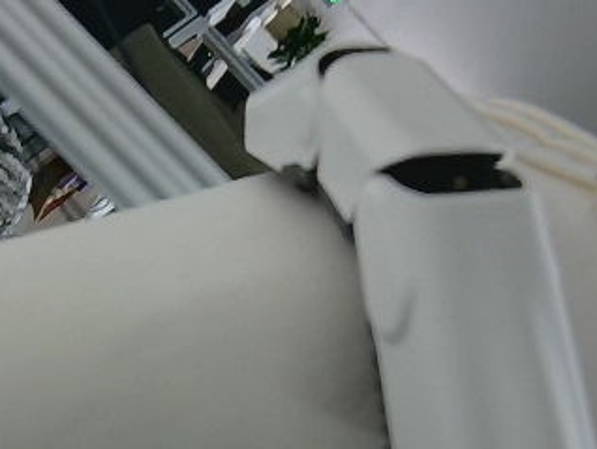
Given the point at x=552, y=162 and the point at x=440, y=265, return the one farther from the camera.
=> point at x=552, y=162
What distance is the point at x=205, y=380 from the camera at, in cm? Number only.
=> 11.8
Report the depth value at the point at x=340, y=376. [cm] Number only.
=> 12.0
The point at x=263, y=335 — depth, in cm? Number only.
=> 11.9
